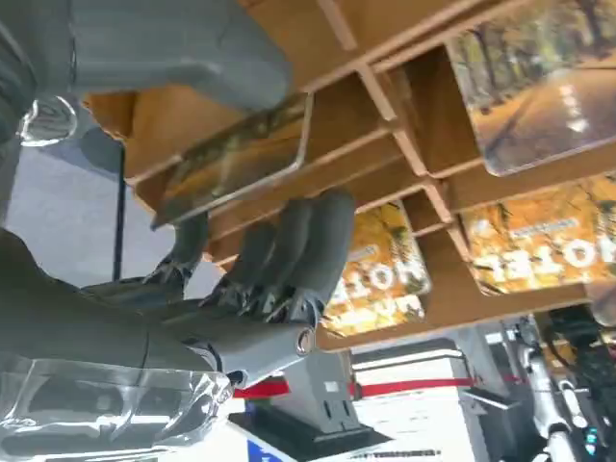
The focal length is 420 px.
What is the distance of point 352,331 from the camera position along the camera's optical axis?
0.227 metres

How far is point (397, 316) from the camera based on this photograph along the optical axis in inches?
8.43

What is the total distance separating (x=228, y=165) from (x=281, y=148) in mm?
20

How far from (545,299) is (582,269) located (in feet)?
0.095

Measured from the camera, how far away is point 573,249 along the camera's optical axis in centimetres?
16.4

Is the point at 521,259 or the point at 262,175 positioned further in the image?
the point at 521,259

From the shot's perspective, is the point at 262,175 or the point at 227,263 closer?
the point at 262,175

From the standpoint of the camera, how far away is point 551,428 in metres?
1.702

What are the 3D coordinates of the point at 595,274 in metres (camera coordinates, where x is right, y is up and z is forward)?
(0.107, -0.017, 0.162)

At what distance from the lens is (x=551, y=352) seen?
6.357 feet

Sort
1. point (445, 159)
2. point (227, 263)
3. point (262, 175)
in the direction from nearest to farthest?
point (262, 175) → point (445, 159) → point (227, 263)

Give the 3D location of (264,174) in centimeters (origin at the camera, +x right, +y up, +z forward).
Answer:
(-1.2, 1.5, 11.3)

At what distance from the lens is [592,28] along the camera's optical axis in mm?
124

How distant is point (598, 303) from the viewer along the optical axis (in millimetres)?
177

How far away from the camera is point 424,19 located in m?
0.111

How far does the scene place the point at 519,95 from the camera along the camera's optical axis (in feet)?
0.439

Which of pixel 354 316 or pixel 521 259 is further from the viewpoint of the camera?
pixel 354 316

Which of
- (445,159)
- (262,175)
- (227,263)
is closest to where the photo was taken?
(262,175)

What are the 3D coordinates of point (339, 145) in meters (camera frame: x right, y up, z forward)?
(0.011, 0.029, 0.145)

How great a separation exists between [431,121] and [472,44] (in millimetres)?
30

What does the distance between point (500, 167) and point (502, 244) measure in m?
0.045

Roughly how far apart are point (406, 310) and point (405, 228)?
0.168 feet

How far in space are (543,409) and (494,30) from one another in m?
2.001
